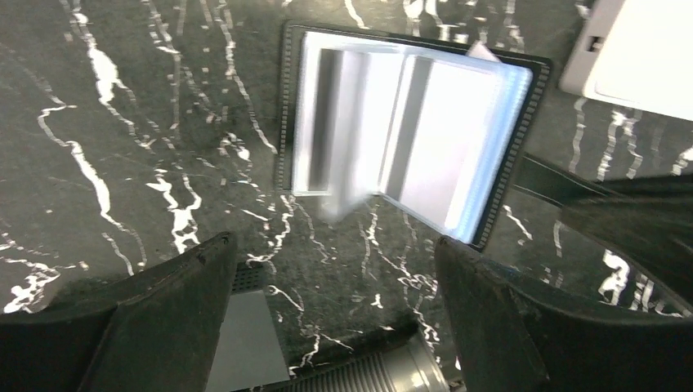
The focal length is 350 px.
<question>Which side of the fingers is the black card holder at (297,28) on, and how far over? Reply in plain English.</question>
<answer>With respect to the gripper tips, the lateral displacement of the black card holder at (297,28) is 2 cm to the left.</answer>
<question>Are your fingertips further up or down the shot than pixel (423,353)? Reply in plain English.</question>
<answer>In the shot, the fingertips appear further up.</answer>
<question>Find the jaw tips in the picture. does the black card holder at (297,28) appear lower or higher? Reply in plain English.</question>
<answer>The black card holder at (297,28) is higher in the picture.</answer>
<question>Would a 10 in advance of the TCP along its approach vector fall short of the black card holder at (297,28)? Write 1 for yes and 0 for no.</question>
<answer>0</answer>
